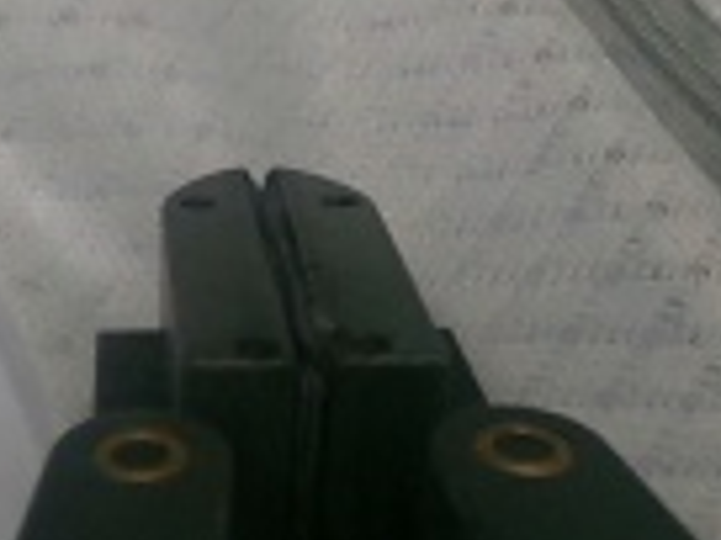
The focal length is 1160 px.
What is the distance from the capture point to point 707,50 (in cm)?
13.3

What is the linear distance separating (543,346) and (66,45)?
0.059m

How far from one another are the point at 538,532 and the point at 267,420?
0.062ft

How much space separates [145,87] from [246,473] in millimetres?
58

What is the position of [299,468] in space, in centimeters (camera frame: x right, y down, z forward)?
(-0.4, 1.3, 7.9)

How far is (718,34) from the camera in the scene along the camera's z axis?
13.4 cm

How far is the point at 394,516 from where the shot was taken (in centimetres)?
7.9

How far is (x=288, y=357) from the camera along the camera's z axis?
2.99 inches

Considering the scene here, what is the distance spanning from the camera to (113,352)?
0.280ft

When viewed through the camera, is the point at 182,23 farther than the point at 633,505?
Yes

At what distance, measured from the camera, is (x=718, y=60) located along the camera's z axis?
13.3 centimetres

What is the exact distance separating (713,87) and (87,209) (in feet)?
0.225

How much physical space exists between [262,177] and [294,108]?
0.078 ft

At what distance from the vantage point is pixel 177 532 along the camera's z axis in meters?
0.064

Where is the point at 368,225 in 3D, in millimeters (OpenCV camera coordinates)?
(0, -4, 93)

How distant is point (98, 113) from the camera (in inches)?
4.73

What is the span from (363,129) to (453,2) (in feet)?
0.061

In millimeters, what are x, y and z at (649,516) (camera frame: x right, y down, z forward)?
(16, 14, 69)

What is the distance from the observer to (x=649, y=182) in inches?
4.93
